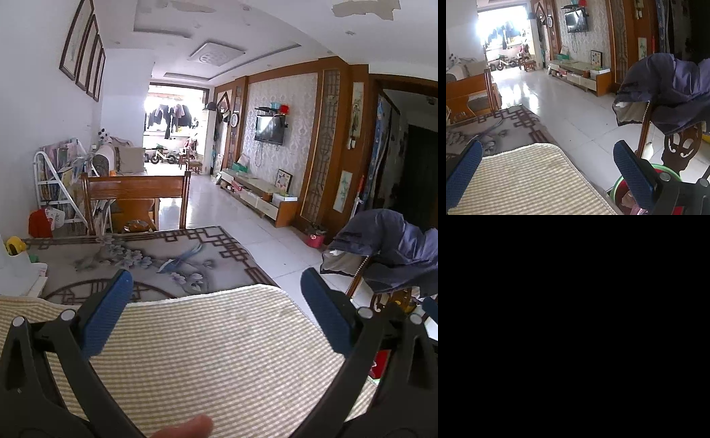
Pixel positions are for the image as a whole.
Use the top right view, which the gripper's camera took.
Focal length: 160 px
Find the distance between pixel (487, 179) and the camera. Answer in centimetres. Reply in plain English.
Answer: Pixel (487, 179) sits about 35 cm away.
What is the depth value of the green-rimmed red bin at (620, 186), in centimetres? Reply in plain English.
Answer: I'd say 44 cm.
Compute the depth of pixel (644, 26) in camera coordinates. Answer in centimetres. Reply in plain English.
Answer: Its depth is about 191 cm.
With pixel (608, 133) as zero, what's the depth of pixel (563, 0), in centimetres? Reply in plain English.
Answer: Approximately 141 cm.
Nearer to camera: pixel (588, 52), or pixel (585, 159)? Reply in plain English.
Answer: Pixel (585, 159) sits closer.
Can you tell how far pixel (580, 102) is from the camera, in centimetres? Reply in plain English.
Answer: Looks like 256 cm.
